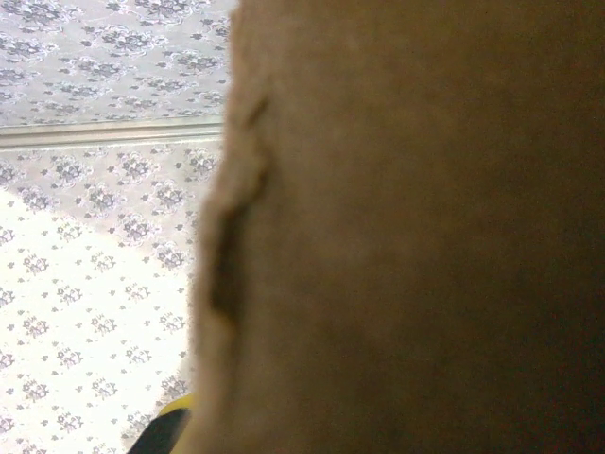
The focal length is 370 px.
**How far off is pixel (91, 182) from whoever took this picture, in cm?**
69.3 centimeters

**Which is at less depth: pixel (197, 26) or pixel (96, 112)?**
Pixel (197, 26)

**Find the depth of pixel (135, 426). Report lengths in cm.**
66.6 centimeters

**Need depth of pixel (95, 386) from the camera. Report lengths in cm.**
67.2 centimeters

